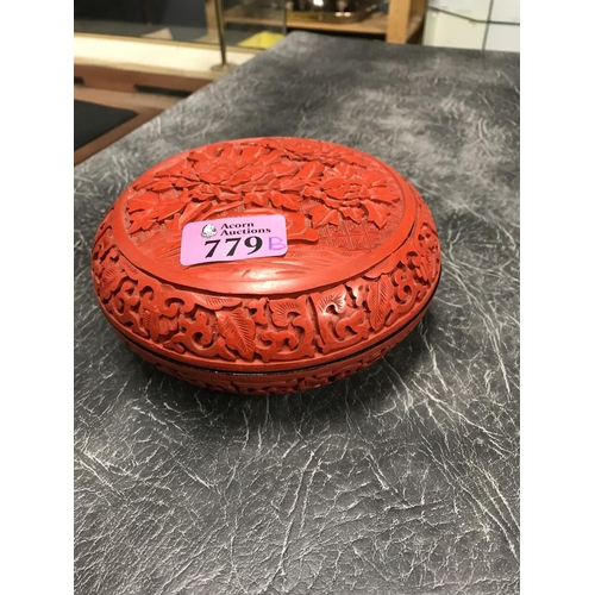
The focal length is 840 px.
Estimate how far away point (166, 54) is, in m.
1.80
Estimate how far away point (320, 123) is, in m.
1.51
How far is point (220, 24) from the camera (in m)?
1.78
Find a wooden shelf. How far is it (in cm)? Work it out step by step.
Position in the image: (359, 26)
Opposite edges: (224, 17), (419, 26)
Apparent size = √((419 - 224)² + (26 - 17)²) = 195 px
Actual size ≈ 45.0 cm
Depth = focal length × actual size / apparent size = 840 × 45.0 / 195 = 193.8 cm
